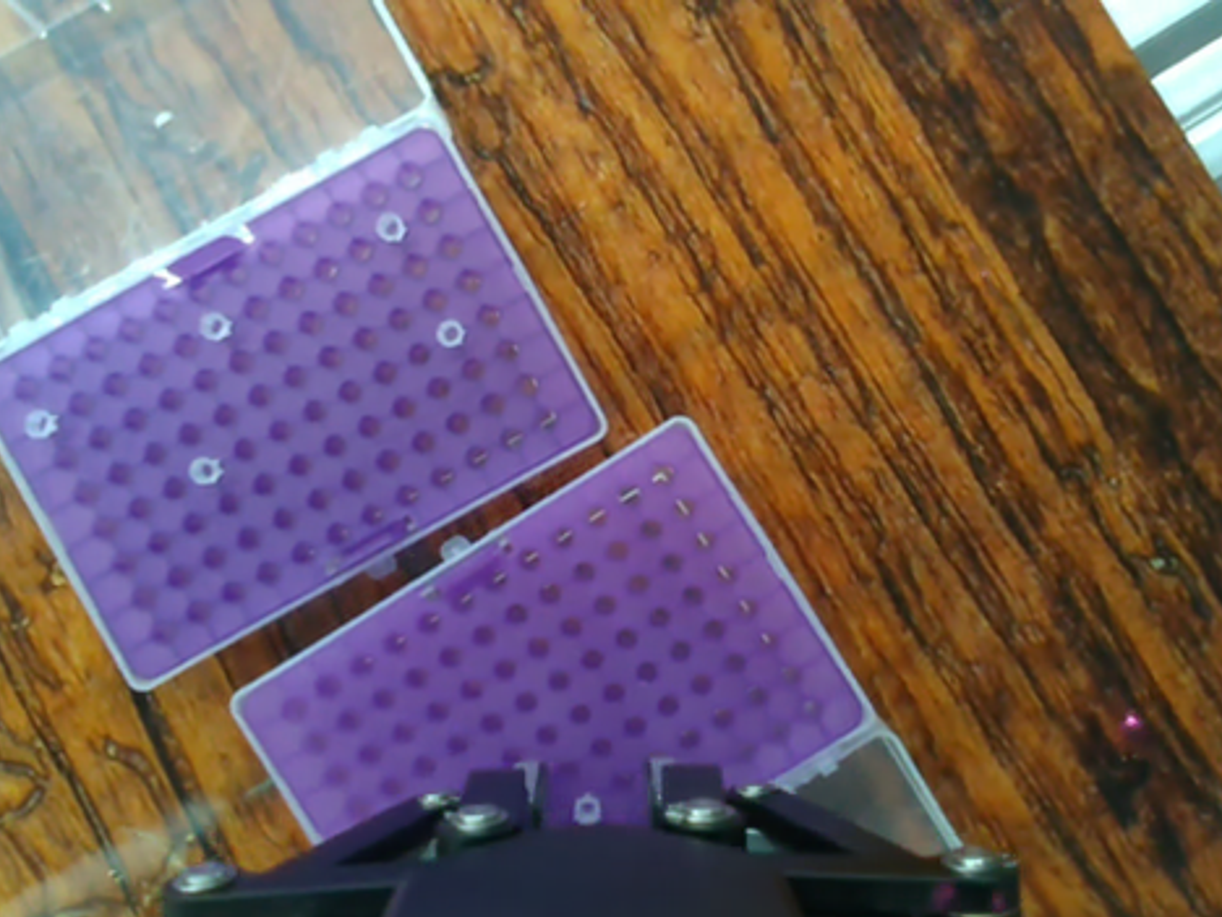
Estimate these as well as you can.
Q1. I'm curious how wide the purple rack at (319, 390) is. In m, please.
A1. My estimate is 0.079 metres.

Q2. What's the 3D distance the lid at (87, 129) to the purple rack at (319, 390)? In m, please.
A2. I get 0.108 metres.

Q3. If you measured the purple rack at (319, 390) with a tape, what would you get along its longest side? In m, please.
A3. 0.121 metres or so.

